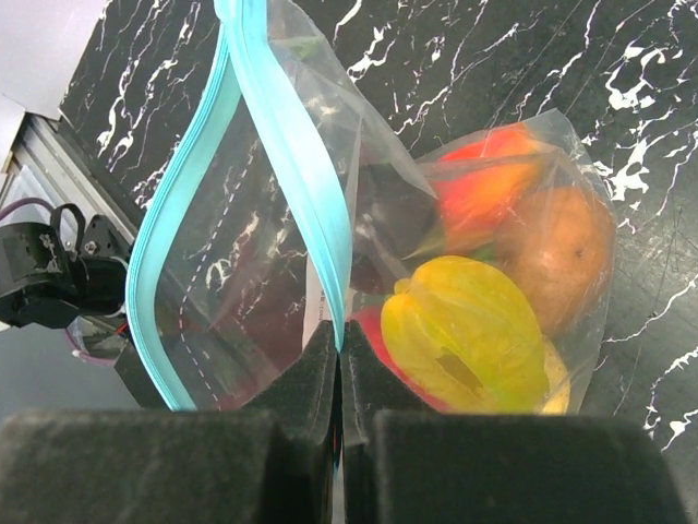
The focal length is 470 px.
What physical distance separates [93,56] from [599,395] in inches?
25.81

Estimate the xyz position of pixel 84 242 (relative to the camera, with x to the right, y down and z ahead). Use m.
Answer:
(-0.312, -0.022, 0.552)

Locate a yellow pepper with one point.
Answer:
(465,334)

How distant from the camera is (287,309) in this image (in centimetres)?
41.3

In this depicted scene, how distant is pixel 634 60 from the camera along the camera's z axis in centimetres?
29.5

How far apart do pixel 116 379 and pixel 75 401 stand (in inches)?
3.23

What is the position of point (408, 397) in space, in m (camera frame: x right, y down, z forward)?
(0.011, 0.025, 0.087)

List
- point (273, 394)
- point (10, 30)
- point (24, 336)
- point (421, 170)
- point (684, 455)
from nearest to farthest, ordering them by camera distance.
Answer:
point (273, 394) → point (684, 455) → point (421, 170) → point (10, 30) → point (24, 336)

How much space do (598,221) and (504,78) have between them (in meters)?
0.120

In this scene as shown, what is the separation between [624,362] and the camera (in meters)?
0.285

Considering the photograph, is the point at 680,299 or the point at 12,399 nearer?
the point at 680,299

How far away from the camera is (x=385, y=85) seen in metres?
0.379

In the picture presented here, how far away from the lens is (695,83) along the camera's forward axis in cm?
27.8

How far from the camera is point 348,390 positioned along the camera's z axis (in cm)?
9.0

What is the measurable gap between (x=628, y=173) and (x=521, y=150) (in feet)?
0.218

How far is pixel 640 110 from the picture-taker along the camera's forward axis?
0.291 meters

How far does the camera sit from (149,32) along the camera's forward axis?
53.5 cm

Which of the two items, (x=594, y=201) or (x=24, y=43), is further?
(x=24, y=43)
